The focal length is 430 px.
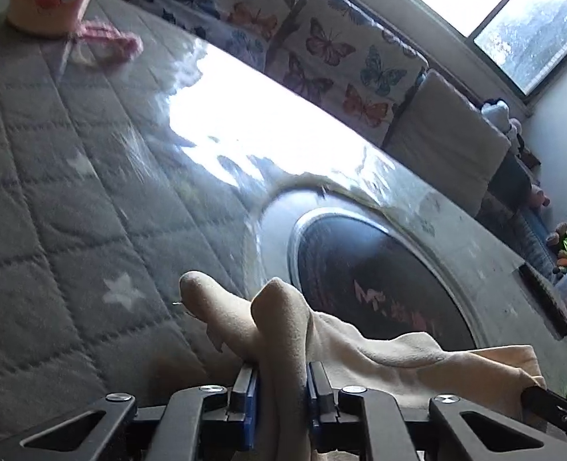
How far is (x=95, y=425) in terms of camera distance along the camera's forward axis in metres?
0.08

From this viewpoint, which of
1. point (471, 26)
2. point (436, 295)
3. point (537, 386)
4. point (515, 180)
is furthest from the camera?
point (471, 26)

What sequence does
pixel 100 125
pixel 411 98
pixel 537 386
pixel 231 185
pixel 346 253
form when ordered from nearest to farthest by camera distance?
pixel 537 386
pixel 100 125
pixel 231 185
pixel 346 253
pixel 411 98

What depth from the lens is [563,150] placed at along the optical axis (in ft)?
7.41

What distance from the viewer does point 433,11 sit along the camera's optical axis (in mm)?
2391

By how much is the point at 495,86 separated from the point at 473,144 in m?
1.06

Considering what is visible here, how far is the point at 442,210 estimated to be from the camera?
0.64 metres

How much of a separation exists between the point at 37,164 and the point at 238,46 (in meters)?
1.47

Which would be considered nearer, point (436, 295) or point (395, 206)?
point (436, 295)

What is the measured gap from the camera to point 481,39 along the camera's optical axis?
250.4 centimetres

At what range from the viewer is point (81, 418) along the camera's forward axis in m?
0.08

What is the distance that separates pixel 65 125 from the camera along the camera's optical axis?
27.4 cm

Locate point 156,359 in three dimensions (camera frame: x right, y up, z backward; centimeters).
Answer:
(-6.3, -6.3, -19.7)

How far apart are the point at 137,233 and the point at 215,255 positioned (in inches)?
2.13

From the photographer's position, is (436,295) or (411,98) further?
(411,98)

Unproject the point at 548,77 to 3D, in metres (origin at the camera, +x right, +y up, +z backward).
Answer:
(1.956, 1.183, -2.566)

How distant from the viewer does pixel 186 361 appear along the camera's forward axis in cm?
20.6

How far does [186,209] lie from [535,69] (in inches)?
126.91

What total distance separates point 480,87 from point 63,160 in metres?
2.95

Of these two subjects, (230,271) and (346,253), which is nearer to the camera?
(230,271)

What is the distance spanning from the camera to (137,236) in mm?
246

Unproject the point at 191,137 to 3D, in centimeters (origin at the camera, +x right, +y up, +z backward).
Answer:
(-8.0, 8.2, -36.0)

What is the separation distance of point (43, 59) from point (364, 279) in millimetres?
352
